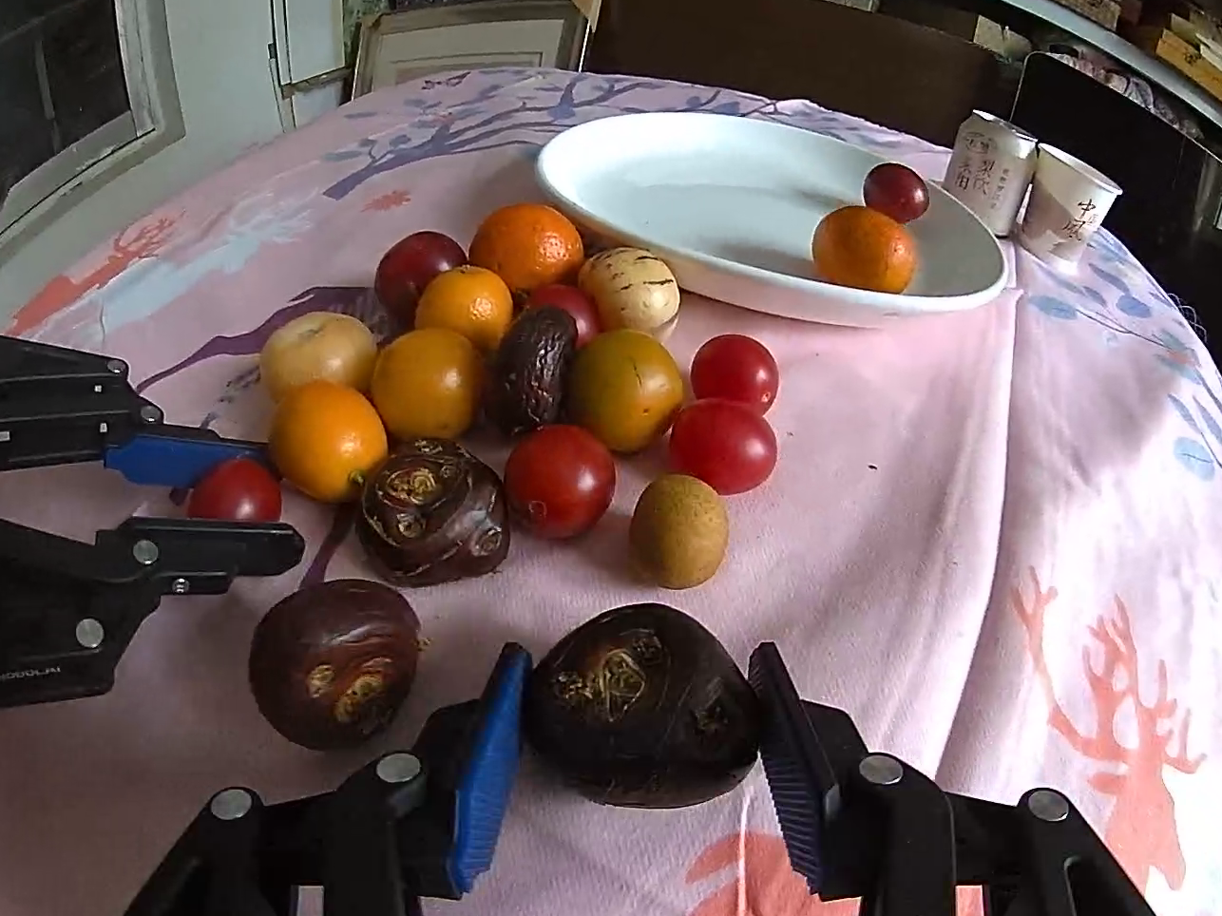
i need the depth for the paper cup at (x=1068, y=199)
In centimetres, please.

29.2

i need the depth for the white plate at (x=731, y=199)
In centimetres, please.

31.0

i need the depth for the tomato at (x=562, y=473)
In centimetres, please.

14.9

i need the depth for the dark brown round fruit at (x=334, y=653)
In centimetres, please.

10.3

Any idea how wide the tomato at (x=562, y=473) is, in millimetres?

29

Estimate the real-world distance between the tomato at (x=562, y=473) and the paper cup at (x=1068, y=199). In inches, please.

16.4

